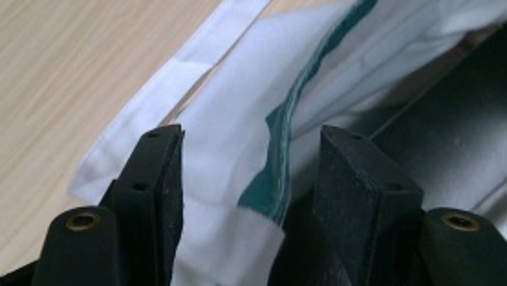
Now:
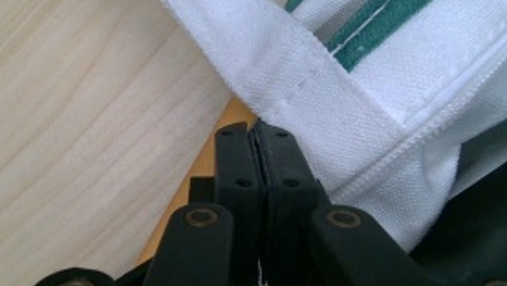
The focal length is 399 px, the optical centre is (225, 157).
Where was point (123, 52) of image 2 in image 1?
[80, 167]
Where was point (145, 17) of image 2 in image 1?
[93, 145]
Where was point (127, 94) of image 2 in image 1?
[82, 192]
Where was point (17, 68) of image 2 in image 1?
[13, 182]
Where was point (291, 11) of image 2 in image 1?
hidden
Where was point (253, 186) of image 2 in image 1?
on the gripper
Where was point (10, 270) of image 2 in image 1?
out of view
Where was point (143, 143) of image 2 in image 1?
hidden
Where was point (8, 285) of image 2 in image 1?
out of view
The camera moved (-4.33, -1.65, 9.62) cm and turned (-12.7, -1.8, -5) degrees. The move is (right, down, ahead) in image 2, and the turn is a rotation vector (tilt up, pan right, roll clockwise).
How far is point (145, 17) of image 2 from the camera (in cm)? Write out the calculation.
In image 1: (93, 145)
Lens distortion: small
Without the rotation = (93, 145) rotated by (12.7, 1.8, 5) degrees = (108, 44)
Shift in x = 108 - 145 = -37 px
Pixels from centre = 108 - 225 = -117 px
Depth = (focal length · move right - pixels from centre · move ahead) / shift = (399 · (-4.33) - (-117) · 9.62) / (-37) = (-1727.67 - (-1125.54)) / (-37) = -602.13 / (-37) = 16.3 cm
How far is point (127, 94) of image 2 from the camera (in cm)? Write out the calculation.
In image 1: (82, 192)
Lens distortion: small
Without the rotation = (82, 192) rotated by (12.7, 1.8, 5) degrees = (96, 91)
Shift in x = 96 - 127 = -31 px
Pixels from centre = 96 - 225 = -129 px
Depth = (focal length · move right - pixels from centre · move ahead) / shift = (399 · (-4.33) - (-129) · 9.62) / (-31) = (-1727.67 - (-1240.98)) / (-31) = -486.69 / (-31) = 15.7 cm
